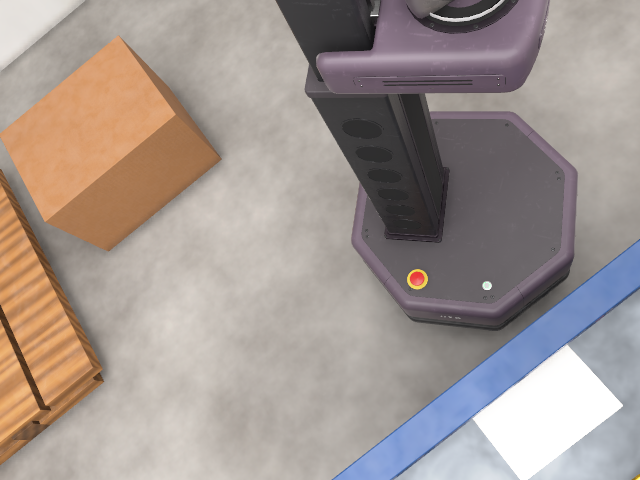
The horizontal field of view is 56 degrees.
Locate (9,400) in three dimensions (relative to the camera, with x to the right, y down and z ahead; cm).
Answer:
(-92.1, 47.6, 180.3)

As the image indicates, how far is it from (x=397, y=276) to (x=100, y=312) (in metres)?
1.02

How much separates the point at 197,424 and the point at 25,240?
838 mm

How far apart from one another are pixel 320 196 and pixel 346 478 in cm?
119.6

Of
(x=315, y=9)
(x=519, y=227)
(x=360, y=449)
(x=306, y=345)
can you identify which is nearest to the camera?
(x=315, y=9)

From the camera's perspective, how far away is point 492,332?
1565 millimetres

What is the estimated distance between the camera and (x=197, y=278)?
1860 millimetres

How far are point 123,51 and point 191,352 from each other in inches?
36.27

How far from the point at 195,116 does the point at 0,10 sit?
34.25 inches

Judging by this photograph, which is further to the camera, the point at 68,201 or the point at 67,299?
the point at 67,299

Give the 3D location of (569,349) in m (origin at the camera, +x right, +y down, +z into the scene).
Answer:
(0.288, 0.127, 0.703)

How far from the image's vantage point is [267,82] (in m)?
2.01

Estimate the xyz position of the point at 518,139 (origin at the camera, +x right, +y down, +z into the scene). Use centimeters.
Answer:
(46.8, -23.7, 143.3)

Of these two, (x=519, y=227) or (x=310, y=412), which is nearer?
(x=519, y=227)

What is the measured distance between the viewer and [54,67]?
7.586ft

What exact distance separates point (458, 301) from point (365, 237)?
269mm

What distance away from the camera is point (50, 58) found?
91.86 inches

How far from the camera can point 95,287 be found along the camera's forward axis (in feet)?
6.42

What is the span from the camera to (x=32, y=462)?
1.83 metres

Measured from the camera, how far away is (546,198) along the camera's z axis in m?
1.37

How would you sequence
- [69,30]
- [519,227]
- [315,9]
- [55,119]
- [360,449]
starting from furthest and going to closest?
[69,30], [55,119], [360,449], [519,227], [315,9]

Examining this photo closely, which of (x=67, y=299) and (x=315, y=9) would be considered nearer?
(x=315, y=9)

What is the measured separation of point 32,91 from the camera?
2.31 metres
